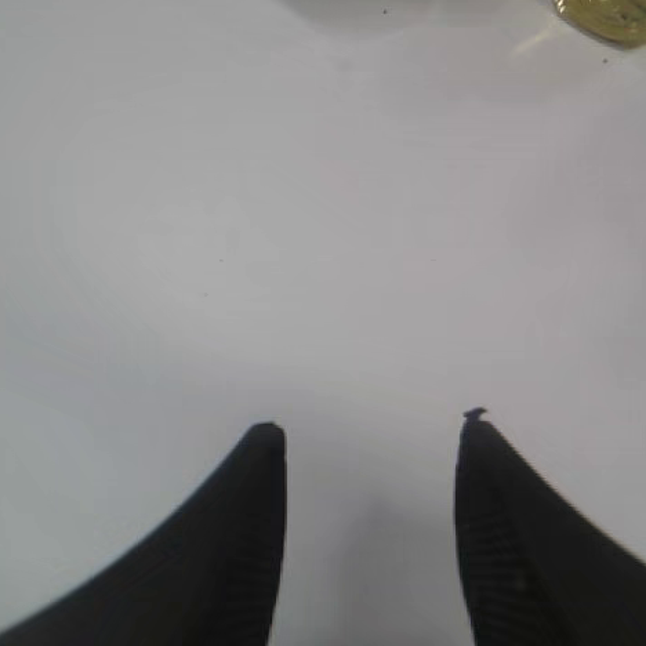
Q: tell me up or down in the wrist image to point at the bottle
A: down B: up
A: B
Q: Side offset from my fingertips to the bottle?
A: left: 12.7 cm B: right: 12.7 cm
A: B
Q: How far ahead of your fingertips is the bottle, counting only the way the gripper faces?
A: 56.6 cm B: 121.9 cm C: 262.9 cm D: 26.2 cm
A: D
